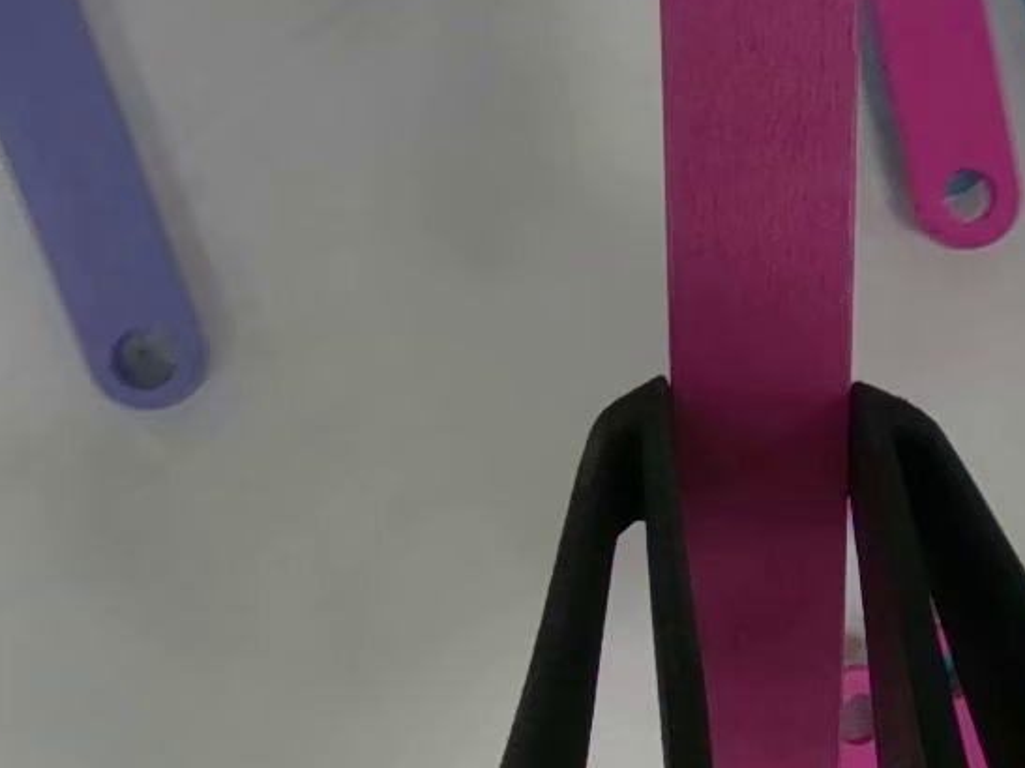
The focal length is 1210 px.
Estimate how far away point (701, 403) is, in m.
0.122
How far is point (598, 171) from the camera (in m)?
0.212
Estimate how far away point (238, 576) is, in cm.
20.7
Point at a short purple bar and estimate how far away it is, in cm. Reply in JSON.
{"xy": [53, 128], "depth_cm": 18.8}
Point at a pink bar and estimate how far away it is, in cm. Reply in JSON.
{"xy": [754, 188], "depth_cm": 11.4}
